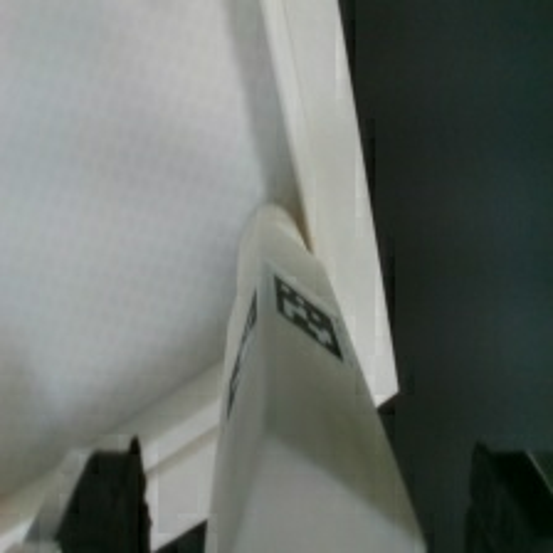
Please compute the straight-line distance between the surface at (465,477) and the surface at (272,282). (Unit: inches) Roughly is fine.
Approximately 7 inches.

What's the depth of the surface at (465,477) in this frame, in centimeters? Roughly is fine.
Estimated at 23 centimeters.

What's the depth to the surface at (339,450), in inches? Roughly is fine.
About 3 inches from the camera.

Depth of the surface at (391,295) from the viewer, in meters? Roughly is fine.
It's 0.21 meters away.

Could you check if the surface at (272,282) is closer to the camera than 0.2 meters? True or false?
True

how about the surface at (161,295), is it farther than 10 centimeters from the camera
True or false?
True

